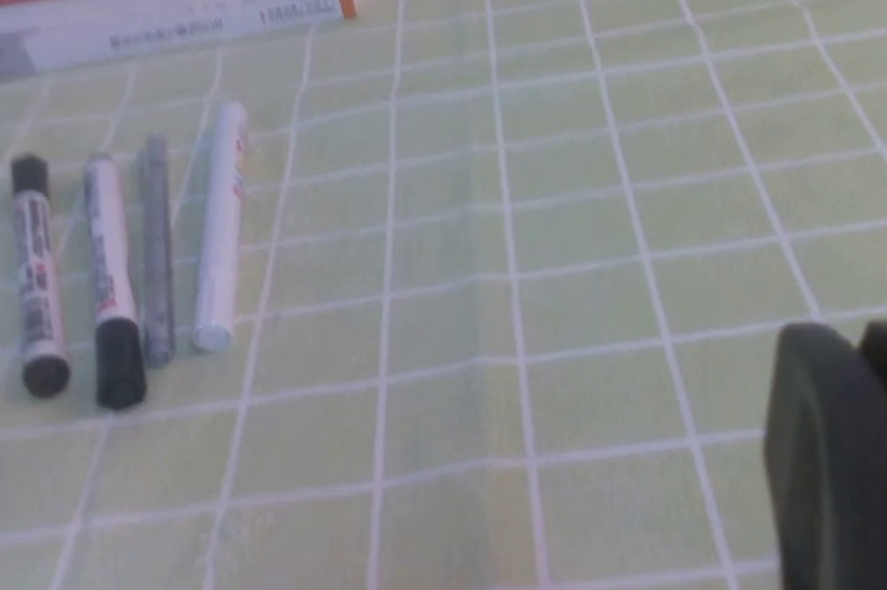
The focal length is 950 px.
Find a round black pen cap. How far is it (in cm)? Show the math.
Position in the image: (120, 347)
Edge pixels: (98, 365), (143, 363)
Span in the image = √((143 - 98)² + (365 - 363)²) = 45 px
Actual span ≈ 1.5 cm
Distance = focal length × actual span / span in the image = 950 × 1.5 / 45 = 31.7 cm
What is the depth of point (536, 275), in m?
0.338
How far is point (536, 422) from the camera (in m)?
0.289
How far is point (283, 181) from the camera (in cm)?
41.0
